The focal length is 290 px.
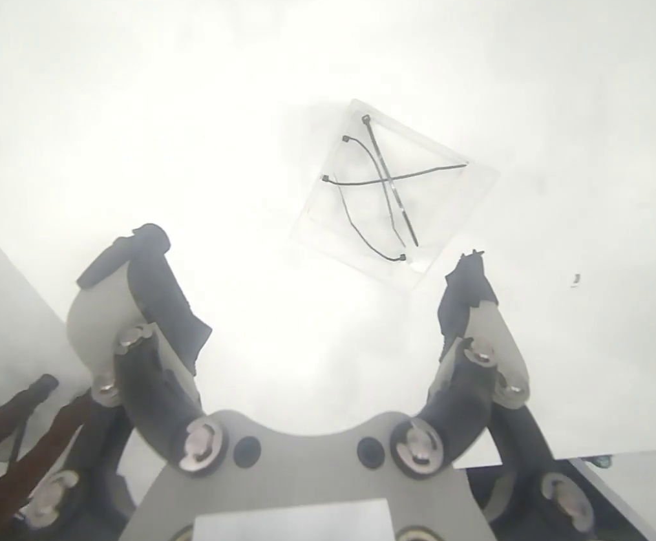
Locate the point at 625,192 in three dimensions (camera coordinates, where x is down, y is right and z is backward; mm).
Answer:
(-53, 196, -198)

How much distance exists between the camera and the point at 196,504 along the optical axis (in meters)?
0.055

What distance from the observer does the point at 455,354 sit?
0.286ft

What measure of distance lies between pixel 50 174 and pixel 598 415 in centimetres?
53.6

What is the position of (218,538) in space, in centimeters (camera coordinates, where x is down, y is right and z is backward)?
(4.3, -1.8, -5.0)

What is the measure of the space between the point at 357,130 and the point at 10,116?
28.5 centimetres

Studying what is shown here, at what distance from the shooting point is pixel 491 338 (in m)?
0.094

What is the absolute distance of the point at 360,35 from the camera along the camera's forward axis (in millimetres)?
169

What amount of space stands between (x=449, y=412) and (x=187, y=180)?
0.767 feet

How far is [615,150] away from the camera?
0.614 ft

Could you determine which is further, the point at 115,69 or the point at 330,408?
the point at 330,408

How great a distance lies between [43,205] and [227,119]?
20.1 centimetres

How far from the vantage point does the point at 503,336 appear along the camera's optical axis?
96 millimetres

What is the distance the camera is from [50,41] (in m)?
0.185

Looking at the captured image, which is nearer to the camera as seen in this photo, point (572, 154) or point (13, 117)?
point (572, 154)

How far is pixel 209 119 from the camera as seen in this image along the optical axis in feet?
0.656

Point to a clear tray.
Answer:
(453, 198)

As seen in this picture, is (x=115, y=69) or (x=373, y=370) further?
(x=373, y=370)
